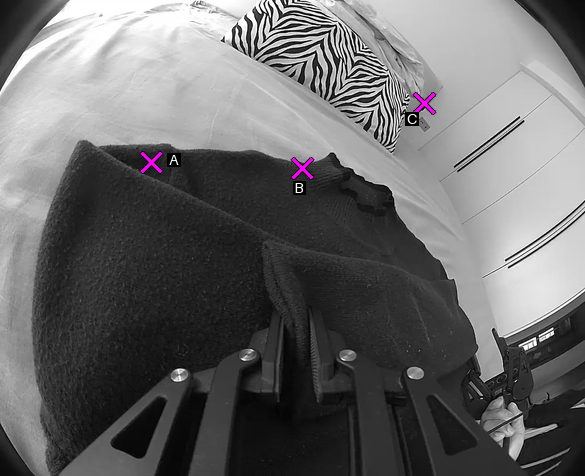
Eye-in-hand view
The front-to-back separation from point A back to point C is 129 cm.
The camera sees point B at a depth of 19 cm.
